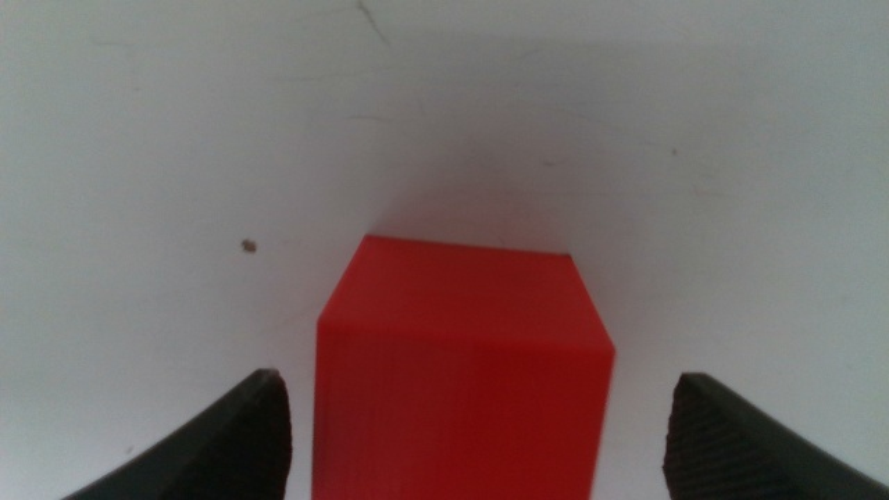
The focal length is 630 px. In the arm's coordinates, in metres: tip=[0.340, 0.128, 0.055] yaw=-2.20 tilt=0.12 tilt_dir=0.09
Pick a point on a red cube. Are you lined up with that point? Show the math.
Red cube: at (467, 349)
Going straight down, the gripper lands at: (479, 417)
Gap right in the image ~ -0.002 m
Gap up in the image ~ 0.018 m
Image right, in the arm's axes = (cos(yaw), sin(yaw)) = (cos(-2.20), sin(-2.20)) = (-0.589, -0.808)
Image up, in the arm's axes = (-sin(yaw), cos(yaw)) = (0.808, -0.589)
Move = gap right * image right + gap up * image up = -0.002 * (-0.589, -0.808) + 0.018 * (0.808, -0.589) = (0.016, -0.009) m
Target = tip + move = (0.340, 0.128) + (0.016, -0.009) = (0.356, 0.119) m
Length of the move = sqrt(0.016**2 + (-0.009)**2) = 0.018 m
Lined up (within 0.02 m)? 0.018 < 0.02, so yes
